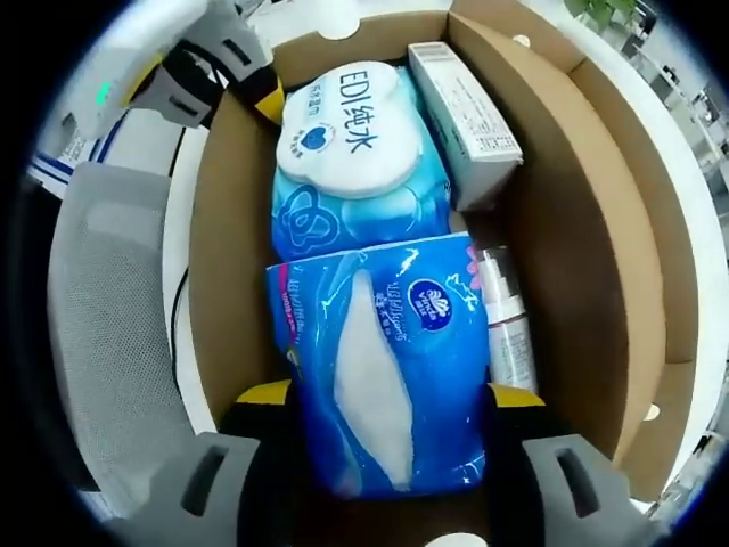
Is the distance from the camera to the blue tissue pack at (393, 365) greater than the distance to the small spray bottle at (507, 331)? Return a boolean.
False

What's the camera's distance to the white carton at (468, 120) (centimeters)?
Approximately 8.9 cm

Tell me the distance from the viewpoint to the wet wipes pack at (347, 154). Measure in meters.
Approximately 0.097 m

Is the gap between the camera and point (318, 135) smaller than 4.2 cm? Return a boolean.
False

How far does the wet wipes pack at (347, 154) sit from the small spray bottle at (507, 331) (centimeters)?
Approximately 11.6 cm

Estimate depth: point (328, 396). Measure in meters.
Approximately 0.086 m

